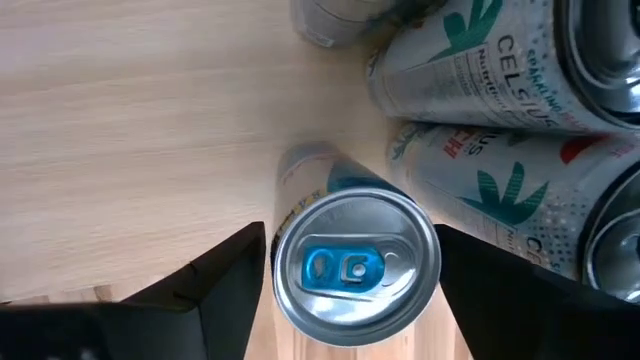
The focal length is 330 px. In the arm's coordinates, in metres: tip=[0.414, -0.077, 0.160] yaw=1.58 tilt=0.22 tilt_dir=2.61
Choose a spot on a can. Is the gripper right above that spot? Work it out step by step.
Can: pixel (356, 248)
Where the gripper would land: (357, 235)
Error right in the image ≈ -0.004 m
Error up in the image ≈ 0.001 m
Image right, in the arm's axes = (cos(yaw), sin(yaw)) = (cos(1.58), sin(1.58)) = (-0.009, 1.000)
Image up, in the arm's axes = (-sin(yaw), cos(yaw)) = (-1.000, -0.009)
Move = error right * image right + error up * image up = -0.004 * (-0.009, 1.000) + 0.001 * (-1.000, -0.009) = (-0.001, -0.004) m
New position = tip + move = (0.414, -0.077) + (-0.001, -0.004) = (0.413, -0.081) m
Distance to move = sqrt((-0.001)^2 + (-0.004)^2) = 0.004 m
Lined up (within 0.02 m)? 0.004 < 0.02, so yes
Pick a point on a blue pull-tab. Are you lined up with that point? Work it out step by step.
Blue pull-tab: pixel (341, 268)
Where the gripper would land: (357, 235)
Error right in the image ≈ -0.008 m
Error up in the image ≈ -0.005 m
Image right, in the arm's axes = (cos(yaw), sin(yaw)) = (cos(1.58), sin(1.58)) = (-0.009, 1.000)
Image up, in the arm's axes = (-sin(yaw), cos(yaw)) = (-1.000, -0.009)
Move = error right * image right + error up * image up = -0.008 * (-0.009, 1.000) + (-0.005) * (-1.000, -0.009) = (0.005, -0.008) m
New position = tip + move = (0.414, -0.077) + (0.005, -0.008) = (0.419, -0.085) m
Distance to move = sqrt(0.005^2 + (-0.008)^2) = 0.009 m
Lined up (within 0.02 m)? 0.009 < 0.02, so yes
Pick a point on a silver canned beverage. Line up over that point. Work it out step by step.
Silver canned beverage: pixel (536, 191)
Where the gripper would land: (357, 235)
Error right in the image ≈ 0.050 m
Error up in the image ≈ 0.018 m
Image right, in the arm's axes = (cos(yaw), sin(yaw)) = (cos(1.58), sin(1.58)) = (-0.009, 1.000)
Image up, in the arm's axes = (-sin(yaw), cos(yaw)) = (-1.000, -0.009)
Move = error right * image right + error up * image up = 0.050 * (-0.009, 1.000) + 0.018 * (-1.000, -0.009) = (-0.018, 0.050) m
New position = tip + move = (0.414, -0.077) + (-0.018, 0.050) = (0.396, -0.027) m
Distance to move = sqrt((-0.018)^2 + 0.050^2) = 0.053 m
Lined up before moving (within 0.02 m)? 0.053 >= 0.02, so no
